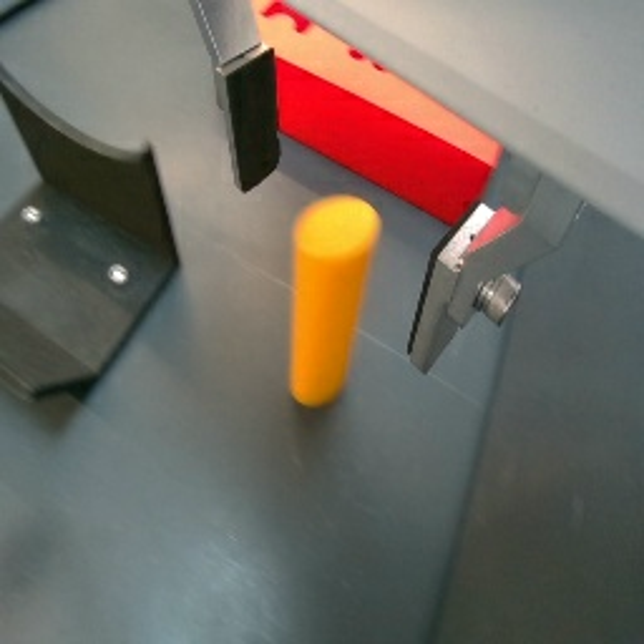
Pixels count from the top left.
<question>Could you estimate how far the spot at pixel 260,494 is from the camera? A rough figure will do. Spell it out.</question>
<answer>Twenty-one centimetres.</answer>
<question>Could you estimate how far the spot at pixel 552,391 is from the camera? A rough figure will do. Spell it out.</question>
<answer>Twenty-one centimetres.</answer>
<question>Could you estimate how far the spot at pixel 358,378 is from the camera? A rough figure will do. Spell it out.</question>
<answer>Twenty-four centimetres.</answer>
